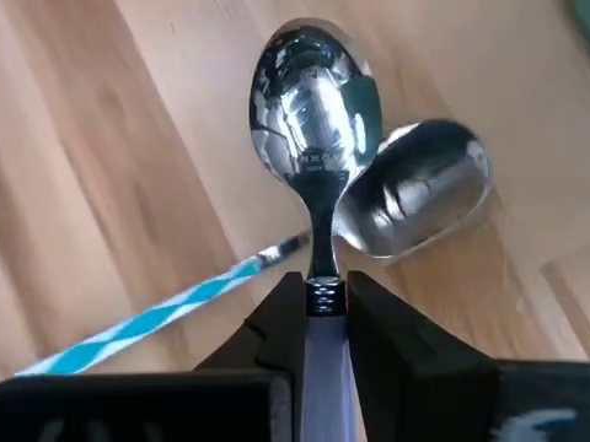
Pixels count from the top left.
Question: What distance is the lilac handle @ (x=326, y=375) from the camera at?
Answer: 97 mm from the camera.

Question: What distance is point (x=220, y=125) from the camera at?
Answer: 145 mm from the camera.

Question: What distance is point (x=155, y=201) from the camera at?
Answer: 147 mm from the camera.

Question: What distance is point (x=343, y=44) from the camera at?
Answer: 107 mm from the camera.

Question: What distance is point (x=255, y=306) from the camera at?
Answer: 140 mm from the camera.

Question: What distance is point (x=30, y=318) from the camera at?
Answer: 152 mm from the camera.

